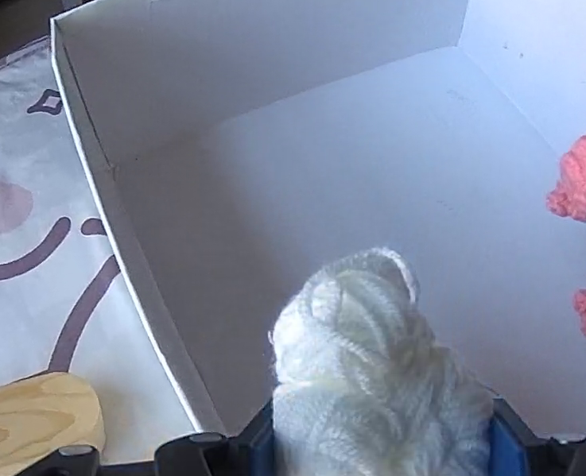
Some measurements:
Prompt: Which has more distance from the camera: the surface at x=296, y=193 or the surface at x=367, y=301?
A. the surface at x=367, y=301 B. the surface at x=296, y=193
Response: B

Prompt: Next, the distance between the surface at x=367, y=301 and the surface at x=97, y=193.
A. 1 inch B. 9 inches C. 4 inches D. 2 inches
Response: C

Prompt: Tell me if the surface at x=144, y=332 is farther away than the surface at x=537, y=164.
A. Yes B. No
Response: B

